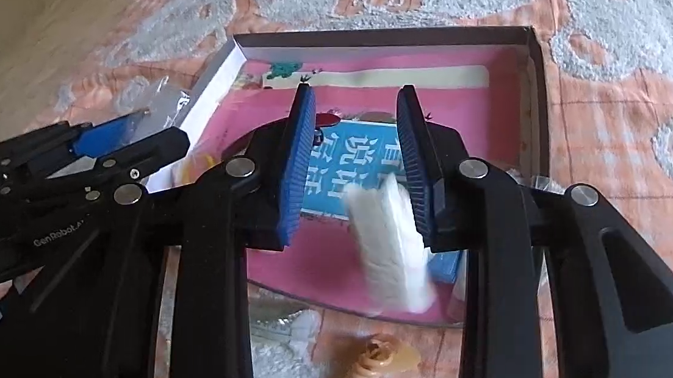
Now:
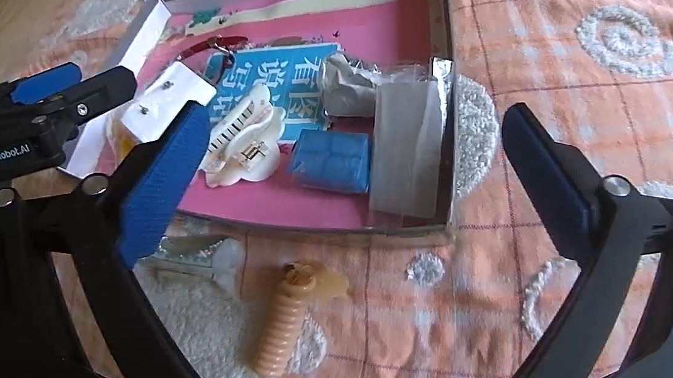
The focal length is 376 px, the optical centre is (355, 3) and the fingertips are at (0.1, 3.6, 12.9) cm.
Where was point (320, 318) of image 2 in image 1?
out of view
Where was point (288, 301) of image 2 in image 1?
[364, 372]
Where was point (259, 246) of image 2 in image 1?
[337, 317]
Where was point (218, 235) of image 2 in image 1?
[296, 304]
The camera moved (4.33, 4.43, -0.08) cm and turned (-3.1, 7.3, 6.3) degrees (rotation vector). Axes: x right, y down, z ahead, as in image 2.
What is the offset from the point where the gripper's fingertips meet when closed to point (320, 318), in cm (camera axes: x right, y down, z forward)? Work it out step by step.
Same point in image 1: out of view, so can't triangulate
Depth ≈ 14.2 cm
Right of the camera ≈ -1.8 cm
Down from the camera ≈ 16.3 cm
From the fingertips = (right, down, depth) − fingertips = (-1.8, 16.3, 14.2) − (0.1, 3.6, 12.9) = (-1.9, 12.7, 1.3) cm
Between the fingers? no
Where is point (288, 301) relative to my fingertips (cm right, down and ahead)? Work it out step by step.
Same point in image 1: (364, 372)
Lens distortion: too large to triangulate
Depth ≈ 14.0 cm
Right of the camera ≈ -3.3 cm
Down from the camera ≈ 14.7 cm
From the fingertips = (right, down, depth) − fingertips = (-3.3, 14.7, 14.0) − (0.1, 3.6, 12.9) = (-3.4, 11.1, 1.1) cm
Between the fingers? no
